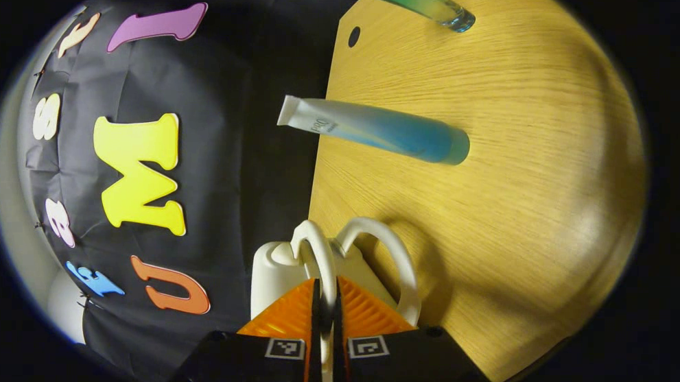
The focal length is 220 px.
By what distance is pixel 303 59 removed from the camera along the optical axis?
1.313 ft

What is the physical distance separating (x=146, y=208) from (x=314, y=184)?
18.41 inches

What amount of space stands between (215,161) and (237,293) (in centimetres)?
46.6

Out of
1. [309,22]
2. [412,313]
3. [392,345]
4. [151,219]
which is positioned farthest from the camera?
[151,219]

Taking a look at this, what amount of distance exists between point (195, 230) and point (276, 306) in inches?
19.84

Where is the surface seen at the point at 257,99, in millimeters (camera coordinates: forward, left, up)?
(406, 175, 225)

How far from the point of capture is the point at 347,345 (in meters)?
0.064

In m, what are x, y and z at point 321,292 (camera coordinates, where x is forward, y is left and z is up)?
(0.117, 0.010, -0.069)

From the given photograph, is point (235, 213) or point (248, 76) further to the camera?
point (235, 213)

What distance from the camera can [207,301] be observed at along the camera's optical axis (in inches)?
21.66

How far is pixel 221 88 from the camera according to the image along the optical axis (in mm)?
373

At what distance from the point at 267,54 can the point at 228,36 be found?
0.396 ft

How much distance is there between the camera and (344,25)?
364mm

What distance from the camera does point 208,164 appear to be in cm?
42.4

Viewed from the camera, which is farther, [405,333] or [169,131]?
[169,131]

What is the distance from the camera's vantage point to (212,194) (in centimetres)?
44.9

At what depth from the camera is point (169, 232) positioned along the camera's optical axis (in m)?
0.449

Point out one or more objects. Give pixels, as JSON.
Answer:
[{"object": "small white suitcase", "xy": [275, 271]}, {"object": "wooden table", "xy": [522, 210]}]
